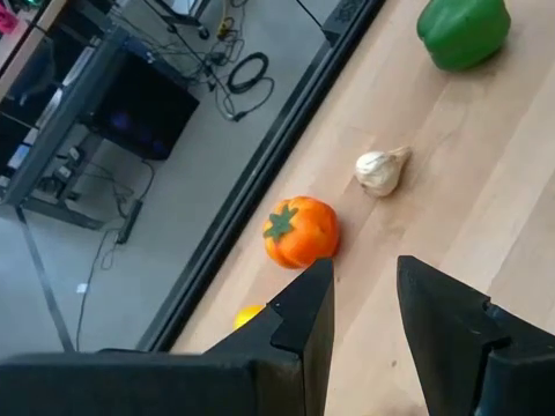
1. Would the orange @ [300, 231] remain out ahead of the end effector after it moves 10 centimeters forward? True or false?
True.
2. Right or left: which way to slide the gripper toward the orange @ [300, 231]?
Left, no doubt.
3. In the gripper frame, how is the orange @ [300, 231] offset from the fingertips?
It's 3.9 centimeters to the left, 9.0 centimeters down and 24.7 centimeters forward in the gripper's frame.
